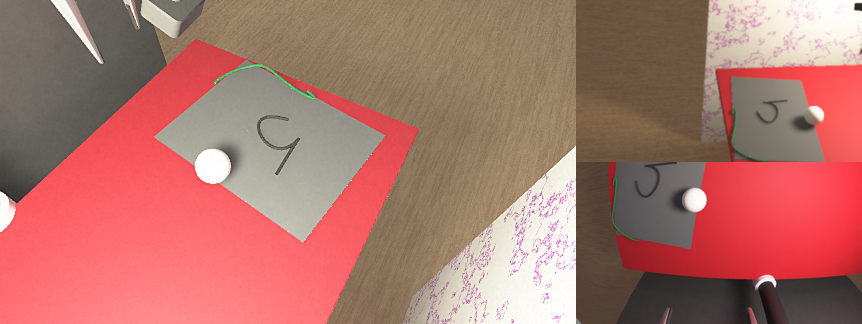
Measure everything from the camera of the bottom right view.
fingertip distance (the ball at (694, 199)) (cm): 28.4
